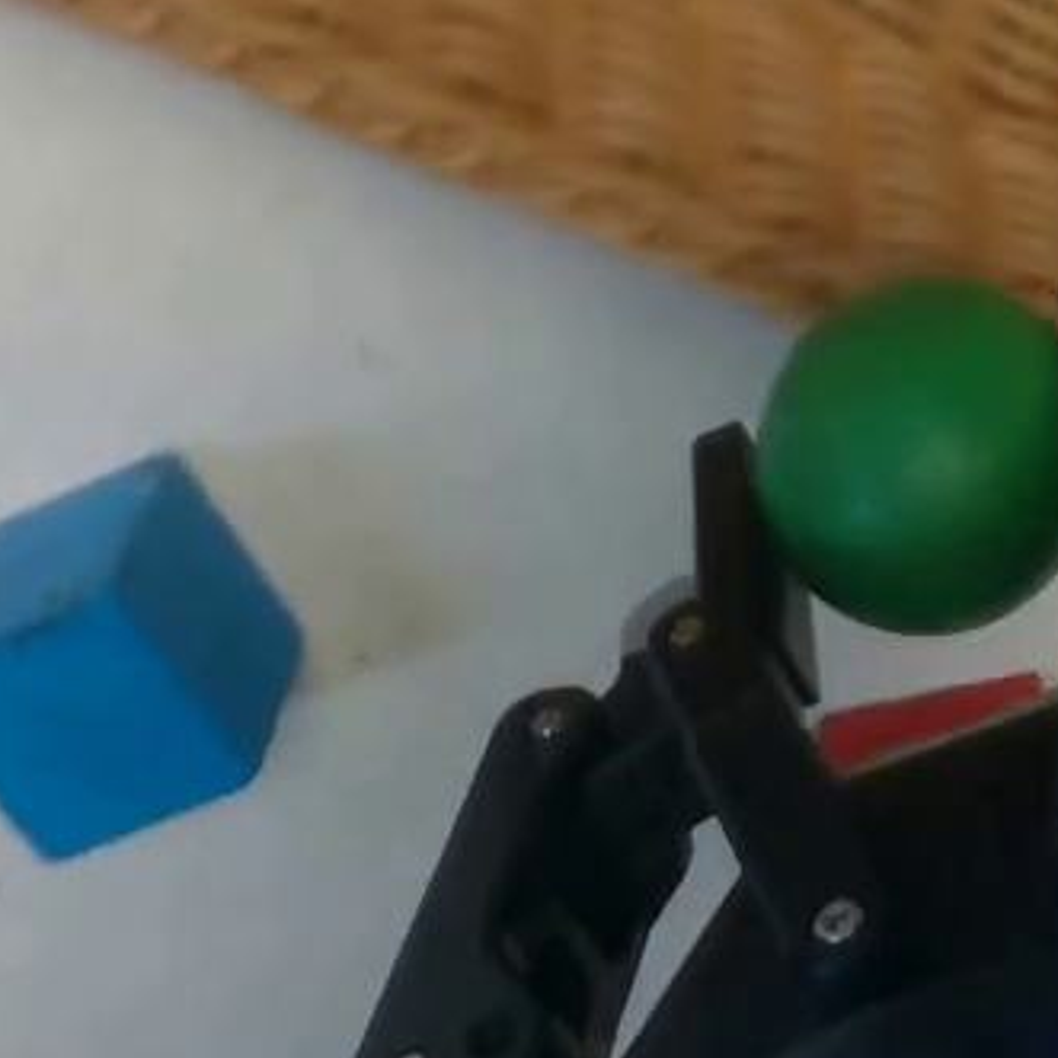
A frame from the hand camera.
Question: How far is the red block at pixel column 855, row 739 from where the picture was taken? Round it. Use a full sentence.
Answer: Seen from the camera, the red block at pixel column 855, row 739 lies at a depth of 0.41 meters.

